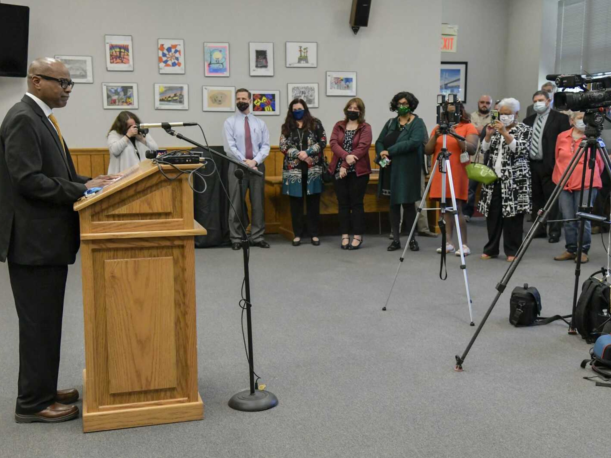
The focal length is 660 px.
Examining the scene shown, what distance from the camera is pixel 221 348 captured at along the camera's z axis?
3561mm

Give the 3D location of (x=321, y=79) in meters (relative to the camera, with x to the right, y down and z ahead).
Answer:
(0.18, -1.74, 7.63)

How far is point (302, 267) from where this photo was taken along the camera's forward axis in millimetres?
5762

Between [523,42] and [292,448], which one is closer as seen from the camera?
[292,448]

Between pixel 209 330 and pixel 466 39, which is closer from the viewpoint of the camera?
pixel 209 330

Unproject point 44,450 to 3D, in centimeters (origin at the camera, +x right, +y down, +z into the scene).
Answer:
(-95, 81, 239)

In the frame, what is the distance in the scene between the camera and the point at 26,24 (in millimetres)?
6592

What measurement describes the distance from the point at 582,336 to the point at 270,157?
15.2 ft

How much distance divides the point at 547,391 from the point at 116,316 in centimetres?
190

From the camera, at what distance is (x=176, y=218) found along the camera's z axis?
8.31 ft

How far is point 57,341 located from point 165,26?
17.4 feet

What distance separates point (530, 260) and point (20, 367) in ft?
15.4

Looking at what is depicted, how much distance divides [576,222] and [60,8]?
5.61 m

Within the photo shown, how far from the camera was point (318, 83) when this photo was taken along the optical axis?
763 centimetres

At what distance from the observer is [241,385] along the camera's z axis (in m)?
3.02

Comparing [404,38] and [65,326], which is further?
[404,38]

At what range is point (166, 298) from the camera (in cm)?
255

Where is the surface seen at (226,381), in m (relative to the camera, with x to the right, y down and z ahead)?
(-0.37, 0.72, 3.07)

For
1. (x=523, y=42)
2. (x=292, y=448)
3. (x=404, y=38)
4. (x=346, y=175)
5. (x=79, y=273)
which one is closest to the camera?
(x=292, y=448)

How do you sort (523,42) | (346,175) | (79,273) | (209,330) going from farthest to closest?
(523,42) > (346,175) > (79,273) > (209,330)

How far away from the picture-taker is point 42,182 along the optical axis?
2.39m

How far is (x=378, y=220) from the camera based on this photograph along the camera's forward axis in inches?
304

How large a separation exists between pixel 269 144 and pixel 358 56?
59.9 inches
